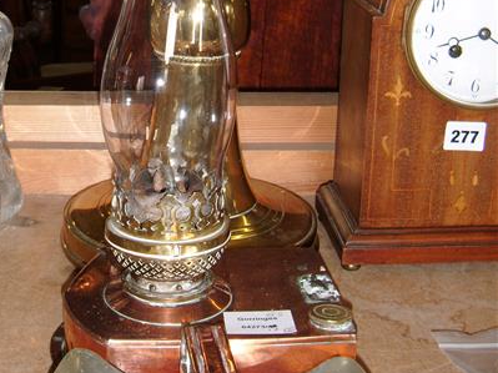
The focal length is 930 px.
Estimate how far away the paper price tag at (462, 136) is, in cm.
79.8
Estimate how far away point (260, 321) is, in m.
0.600
